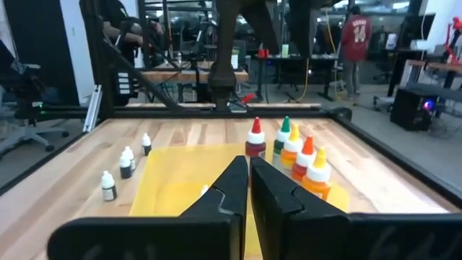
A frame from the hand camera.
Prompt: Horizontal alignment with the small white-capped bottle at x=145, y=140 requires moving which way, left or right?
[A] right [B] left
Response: B

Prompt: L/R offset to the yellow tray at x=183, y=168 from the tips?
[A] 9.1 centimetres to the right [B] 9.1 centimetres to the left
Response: B

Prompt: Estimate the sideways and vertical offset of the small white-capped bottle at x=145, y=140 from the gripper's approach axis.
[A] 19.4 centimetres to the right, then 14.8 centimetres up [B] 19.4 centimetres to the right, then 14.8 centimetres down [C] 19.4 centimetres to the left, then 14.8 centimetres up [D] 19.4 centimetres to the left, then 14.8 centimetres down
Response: D

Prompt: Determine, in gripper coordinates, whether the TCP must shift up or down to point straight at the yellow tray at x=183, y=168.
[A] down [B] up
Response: A

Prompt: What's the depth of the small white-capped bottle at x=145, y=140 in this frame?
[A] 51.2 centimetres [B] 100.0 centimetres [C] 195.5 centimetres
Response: A

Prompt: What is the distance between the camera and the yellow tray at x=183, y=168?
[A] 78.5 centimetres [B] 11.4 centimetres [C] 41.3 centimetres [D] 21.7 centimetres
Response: C

